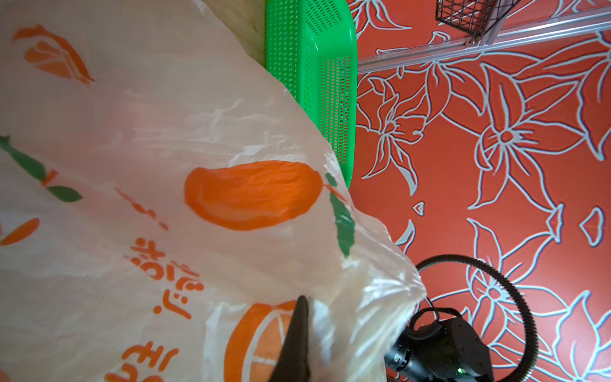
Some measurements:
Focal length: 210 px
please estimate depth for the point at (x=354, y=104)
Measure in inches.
Maybe 20.5 inches.
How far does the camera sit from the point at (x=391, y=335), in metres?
It's roughly 0.099 metres from the lens.
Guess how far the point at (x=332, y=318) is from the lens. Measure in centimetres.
The point at (x=332, y=318) sits about 9.4 centimetres away.
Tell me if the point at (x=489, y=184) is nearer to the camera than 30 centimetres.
no
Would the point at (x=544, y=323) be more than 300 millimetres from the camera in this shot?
yes
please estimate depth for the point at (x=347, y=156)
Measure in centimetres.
52.8 centimetres from the camera.
